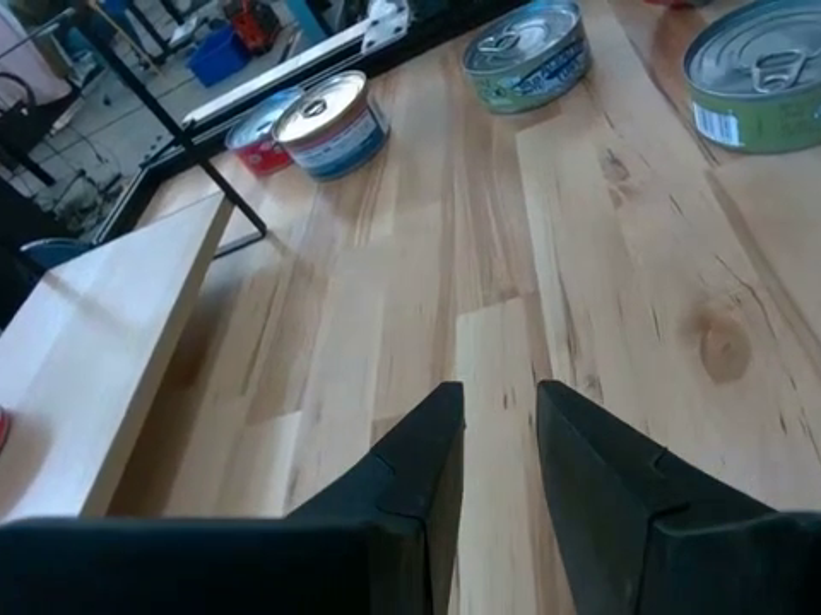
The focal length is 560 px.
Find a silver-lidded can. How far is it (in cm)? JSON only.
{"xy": [529, 57], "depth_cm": 35.2}
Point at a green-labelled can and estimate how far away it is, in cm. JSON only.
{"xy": [787, 62], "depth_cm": 24.2}
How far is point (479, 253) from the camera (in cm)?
30.2
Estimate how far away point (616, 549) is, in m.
0.067
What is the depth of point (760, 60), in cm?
25.1
